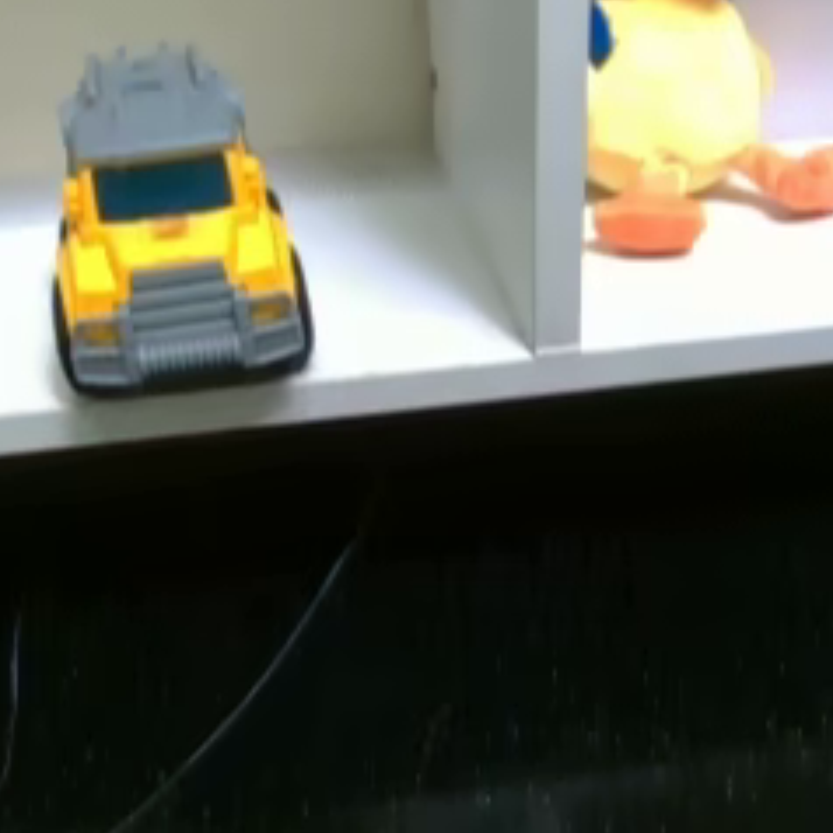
In which direction, left or right, would the yellow toy truck need to slide to be horizontally centred in this wrist-camera image?
Answer:
right
Is the yellow toy truck narrow enough to grasp if the fingers open to 100 millimeters?
Answer:
yes
